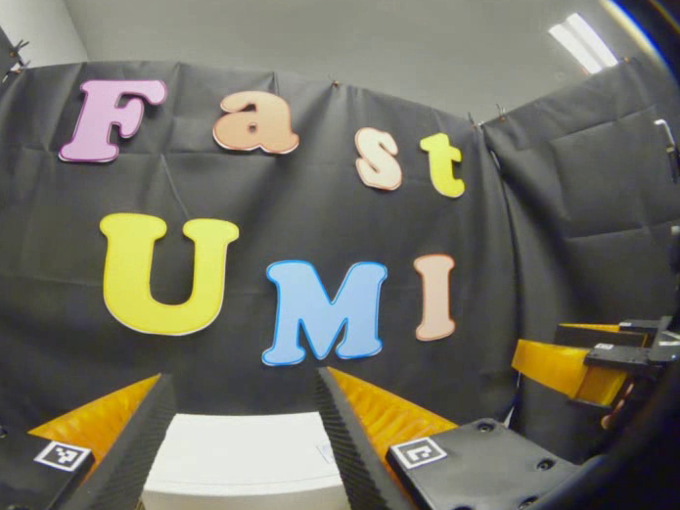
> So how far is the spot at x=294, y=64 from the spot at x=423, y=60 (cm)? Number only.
100.5
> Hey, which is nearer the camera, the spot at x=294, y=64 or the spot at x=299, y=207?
spot at x=299, y=207
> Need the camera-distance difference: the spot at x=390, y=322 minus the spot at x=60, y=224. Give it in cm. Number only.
38.5
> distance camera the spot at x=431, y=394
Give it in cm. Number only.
90.7
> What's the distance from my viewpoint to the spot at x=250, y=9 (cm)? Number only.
142.6
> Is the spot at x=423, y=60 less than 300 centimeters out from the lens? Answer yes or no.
Yes
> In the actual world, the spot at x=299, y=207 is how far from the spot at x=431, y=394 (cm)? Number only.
79.4
